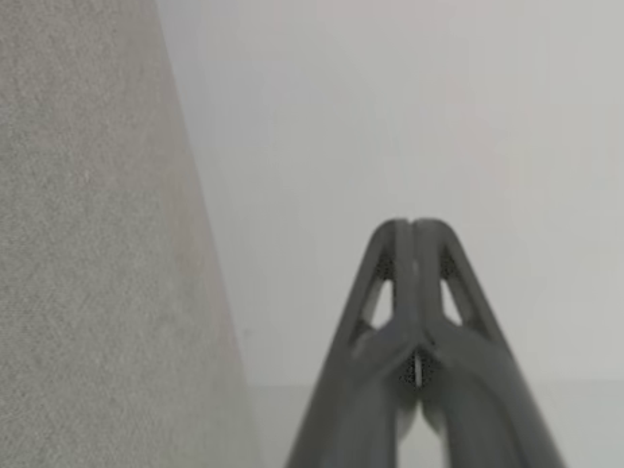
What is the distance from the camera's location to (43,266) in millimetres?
278

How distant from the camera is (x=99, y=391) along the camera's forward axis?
1.063 feet

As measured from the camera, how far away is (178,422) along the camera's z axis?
42.8 centimetres

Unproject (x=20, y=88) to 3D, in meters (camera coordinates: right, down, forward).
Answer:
(-0.106, -0.054, 0.257)

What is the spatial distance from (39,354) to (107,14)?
159mm

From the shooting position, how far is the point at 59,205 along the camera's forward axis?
0.945ft

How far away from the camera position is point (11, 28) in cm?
25.1

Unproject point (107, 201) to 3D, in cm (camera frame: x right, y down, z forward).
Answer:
(-9.5, -1.6, 33.0)

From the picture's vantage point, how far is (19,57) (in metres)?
0.257

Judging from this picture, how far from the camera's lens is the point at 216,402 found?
50.7cm

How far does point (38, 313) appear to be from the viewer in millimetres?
276

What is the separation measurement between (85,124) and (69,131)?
0.015 metres

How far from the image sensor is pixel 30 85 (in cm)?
26.4

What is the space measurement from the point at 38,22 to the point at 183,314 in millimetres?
215

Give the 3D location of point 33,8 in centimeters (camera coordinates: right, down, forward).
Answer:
(-10.7, -8.7, 26.5)
